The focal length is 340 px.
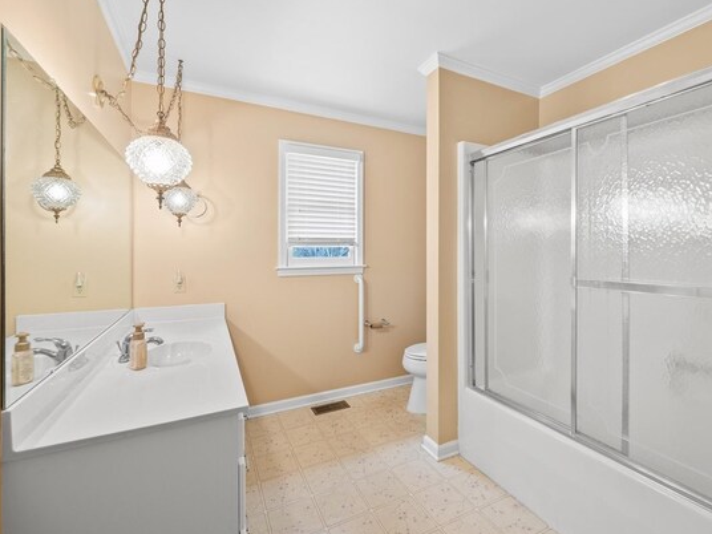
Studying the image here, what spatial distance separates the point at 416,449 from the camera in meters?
2.13

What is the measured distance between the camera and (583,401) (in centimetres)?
156

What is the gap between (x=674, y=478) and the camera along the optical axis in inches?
47.6

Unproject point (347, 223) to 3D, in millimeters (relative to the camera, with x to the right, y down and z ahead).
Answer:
(-63, -362, 2890)

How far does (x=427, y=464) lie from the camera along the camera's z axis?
1991 mm

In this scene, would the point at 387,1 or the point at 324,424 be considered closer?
the point at 387,1

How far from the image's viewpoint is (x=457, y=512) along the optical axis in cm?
161

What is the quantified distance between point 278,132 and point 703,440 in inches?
115

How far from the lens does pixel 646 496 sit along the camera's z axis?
1.19m

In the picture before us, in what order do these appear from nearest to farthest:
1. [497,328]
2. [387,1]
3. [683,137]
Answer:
[683,137] < [387,1] < [497,328]

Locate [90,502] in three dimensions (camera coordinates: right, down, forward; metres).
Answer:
(-0.71, 0.64, 0.96)

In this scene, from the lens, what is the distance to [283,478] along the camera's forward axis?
6.25ft

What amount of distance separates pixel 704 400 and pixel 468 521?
1111 millimetres

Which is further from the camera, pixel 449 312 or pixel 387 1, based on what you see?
pixel 449 312

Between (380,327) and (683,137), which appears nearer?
(683,137)

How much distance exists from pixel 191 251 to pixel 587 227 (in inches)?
93.9

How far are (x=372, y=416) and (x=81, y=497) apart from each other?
1897 mm

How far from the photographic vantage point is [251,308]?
2.59 meters

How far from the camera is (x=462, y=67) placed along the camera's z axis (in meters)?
2.14

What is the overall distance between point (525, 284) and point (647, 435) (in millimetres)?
888

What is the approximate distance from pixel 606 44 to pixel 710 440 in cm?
208

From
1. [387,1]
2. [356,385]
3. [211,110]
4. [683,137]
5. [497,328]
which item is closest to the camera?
[683,137]

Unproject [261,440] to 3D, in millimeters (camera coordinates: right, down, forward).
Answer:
(-620, 1147, 2295)
